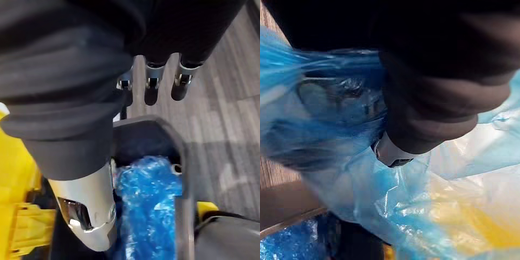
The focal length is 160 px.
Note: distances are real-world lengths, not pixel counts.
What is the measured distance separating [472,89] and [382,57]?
0.133 feet

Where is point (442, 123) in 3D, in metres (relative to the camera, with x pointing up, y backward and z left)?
(0.003, -0.079, -0.025)

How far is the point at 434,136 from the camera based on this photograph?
8.4 cm

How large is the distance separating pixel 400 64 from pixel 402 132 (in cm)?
3.4

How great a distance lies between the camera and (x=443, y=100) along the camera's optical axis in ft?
0.215

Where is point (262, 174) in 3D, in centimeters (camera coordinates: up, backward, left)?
(-12.0, -44.7, 34.6)

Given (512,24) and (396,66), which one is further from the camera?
(396,66)

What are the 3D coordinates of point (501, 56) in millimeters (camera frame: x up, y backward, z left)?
(22, -50, -34)

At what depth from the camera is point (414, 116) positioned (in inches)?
3.15

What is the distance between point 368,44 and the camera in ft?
0.249

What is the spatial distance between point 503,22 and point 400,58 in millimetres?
34

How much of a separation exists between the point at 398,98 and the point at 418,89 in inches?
0.55

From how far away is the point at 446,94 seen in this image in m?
0.063

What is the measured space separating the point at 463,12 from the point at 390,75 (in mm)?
38

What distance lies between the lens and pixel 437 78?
0.062 meters

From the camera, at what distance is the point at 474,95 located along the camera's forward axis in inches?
2.48

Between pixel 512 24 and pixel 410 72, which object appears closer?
pixel 512 24

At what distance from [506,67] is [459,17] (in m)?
0.024

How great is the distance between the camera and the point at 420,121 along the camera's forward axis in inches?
3.16

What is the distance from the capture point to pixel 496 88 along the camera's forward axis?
2.53 inches

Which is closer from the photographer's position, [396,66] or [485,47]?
[485,47]
